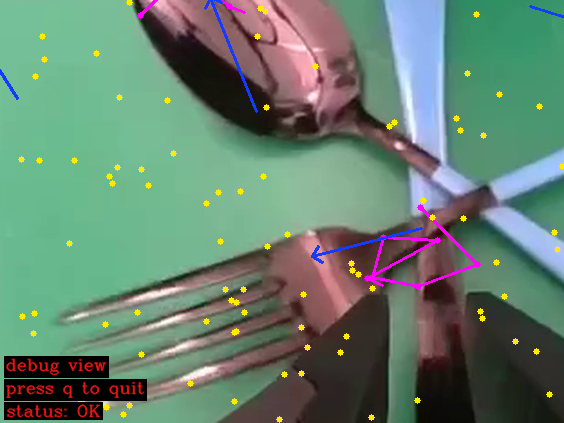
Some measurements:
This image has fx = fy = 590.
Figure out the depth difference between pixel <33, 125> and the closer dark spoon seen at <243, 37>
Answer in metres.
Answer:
0.031m.
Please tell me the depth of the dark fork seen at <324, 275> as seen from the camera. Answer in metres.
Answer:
0.134m.
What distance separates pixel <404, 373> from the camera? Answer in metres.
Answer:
0.122m.
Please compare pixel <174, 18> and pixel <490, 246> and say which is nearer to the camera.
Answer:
Pixel <490, 246>.
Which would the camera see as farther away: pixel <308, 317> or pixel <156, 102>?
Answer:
Pixel <156, 102>.
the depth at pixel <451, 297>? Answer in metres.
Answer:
0.124m.
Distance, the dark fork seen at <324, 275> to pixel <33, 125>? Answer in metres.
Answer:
0.095m.
